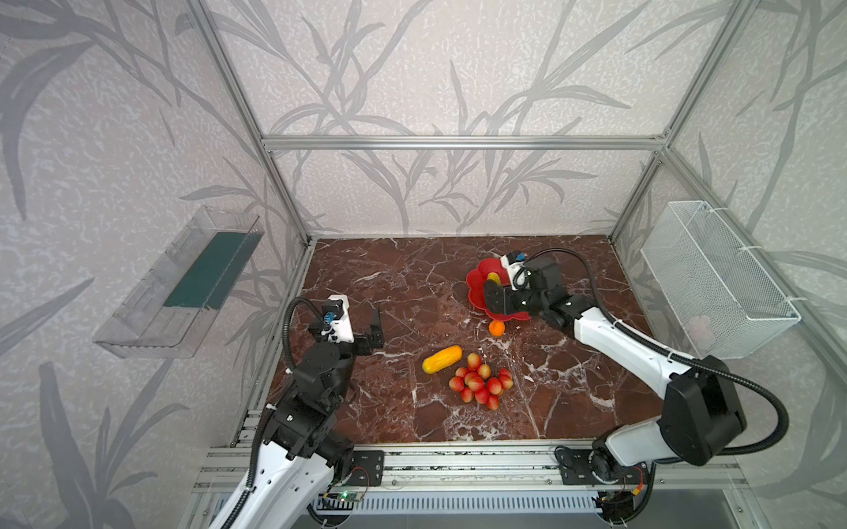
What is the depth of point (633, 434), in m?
0.574
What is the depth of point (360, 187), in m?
1.108
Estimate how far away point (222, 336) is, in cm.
83.7
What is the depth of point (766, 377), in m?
0.693
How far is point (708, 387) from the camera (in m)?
0.473
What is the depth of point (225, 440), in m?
0.833
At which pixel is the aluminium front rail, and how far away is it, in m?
(509, 466), 0.769 m
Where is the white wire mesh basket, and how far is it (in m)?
(720, 310), 0.788 m
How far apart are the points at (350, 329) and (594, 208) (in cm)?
99.2
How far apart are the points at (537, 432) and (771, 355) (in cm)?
52.4
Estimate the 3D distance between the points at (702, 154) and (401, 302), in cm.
94.7
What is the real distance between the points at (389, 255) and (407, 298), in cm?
20.2
